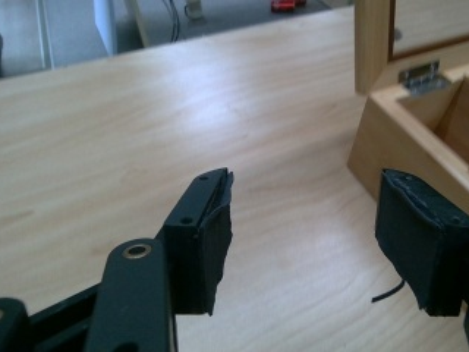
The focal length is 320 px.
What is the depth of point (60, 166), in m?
0.259
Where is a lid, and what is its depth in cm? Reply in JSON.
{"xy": [414, 33], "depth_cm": 42.7}
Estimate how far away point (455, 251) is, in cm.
7.0
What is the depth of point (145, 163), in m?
0.264
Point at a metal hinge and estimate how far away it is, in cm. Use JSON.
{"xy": [422, 79], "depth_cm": 22.5}
